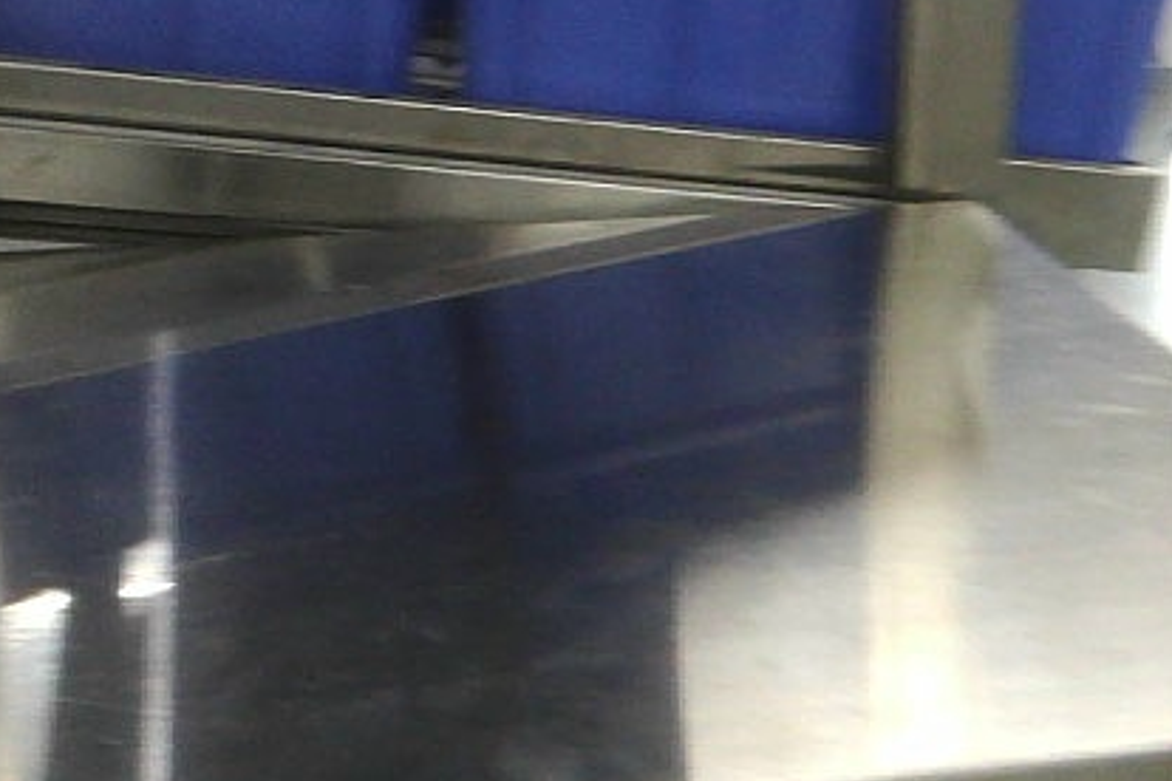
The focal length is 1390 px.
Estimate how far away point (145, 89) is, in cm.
81.5
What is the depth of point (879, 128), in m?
0.855
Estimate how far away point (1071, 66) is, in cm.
93.2
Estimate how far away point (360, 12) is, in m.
0.866
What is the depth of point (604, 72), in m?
0.878
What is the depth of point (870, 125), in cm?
86.9
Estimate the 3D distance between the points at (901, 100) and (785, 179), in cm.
9.3
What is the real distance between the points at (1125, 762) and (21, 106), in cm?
74.0
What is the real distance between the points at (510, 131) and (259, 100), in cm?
14.7
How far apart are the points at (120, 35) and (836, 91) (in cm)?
44.0
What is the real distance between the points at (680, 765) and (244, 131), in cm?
62.5
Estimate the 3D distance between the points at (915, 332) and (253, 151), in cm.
41.4
